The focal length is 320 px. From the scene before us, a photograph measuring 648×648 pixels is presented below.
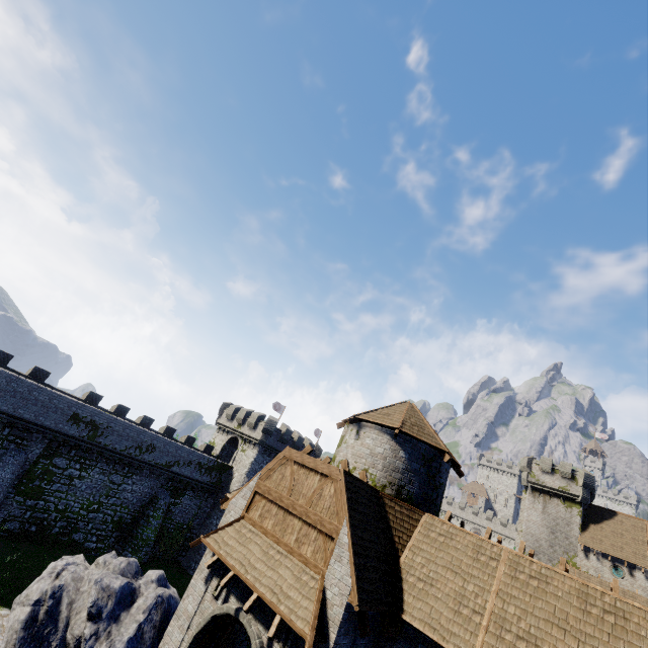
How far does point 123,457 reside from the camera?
3036 cm

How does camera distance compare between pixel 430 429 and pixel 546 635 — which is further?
pixel 430 429

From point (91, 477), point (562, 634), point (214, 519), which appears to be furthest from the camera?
point (214, 519)

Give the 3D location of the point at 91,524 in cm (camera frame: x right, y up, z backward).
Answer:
(-2078, -1797, -2897)

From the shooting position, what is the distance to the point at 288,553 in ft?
36.0

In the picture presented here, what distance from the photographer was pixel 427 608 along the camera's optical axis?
34.1 ft

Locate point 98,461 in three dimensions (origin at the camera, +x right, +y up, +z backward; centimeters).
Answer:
(-2024, -1233, -2911)

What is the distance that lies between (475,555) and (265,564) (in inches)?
290

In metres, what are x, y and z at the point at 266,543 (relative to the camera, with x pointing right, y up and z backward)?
(-2.04, -7.80, -11.53)

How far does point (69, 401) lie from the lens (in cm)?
2717

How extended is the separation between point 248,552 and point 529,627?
8.85 meters

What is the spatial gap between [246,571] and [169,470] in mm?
27226

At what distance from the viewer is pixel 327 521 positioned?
1086cm

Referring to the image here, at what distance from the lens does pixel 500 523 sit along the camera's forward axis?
71688mm

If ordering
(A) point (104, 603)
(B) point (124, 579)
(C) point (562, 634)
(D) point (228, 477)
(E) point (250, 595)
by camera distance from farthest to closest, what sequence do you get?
1. (D) point (228, 477)
2. (B) point (124, 579)
3. (A) point (104, 603)
4. (E) point (250, 595)
5. (C) point (562, 634)

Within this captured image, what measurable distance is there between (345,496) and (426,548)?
4172mm

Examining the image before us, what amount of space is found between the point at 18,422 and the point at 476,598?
31.9 metres

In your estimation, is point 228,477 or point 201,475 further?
point 228,477

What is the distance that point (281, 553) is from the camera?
11039 mm

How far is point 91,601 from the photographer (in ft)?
37.9

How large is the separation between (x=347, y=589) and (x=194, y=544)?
6286 millimetres

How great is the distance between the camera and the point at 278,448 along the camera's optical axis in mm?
40375

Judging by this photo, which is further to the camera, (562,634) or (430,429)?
(430,429)
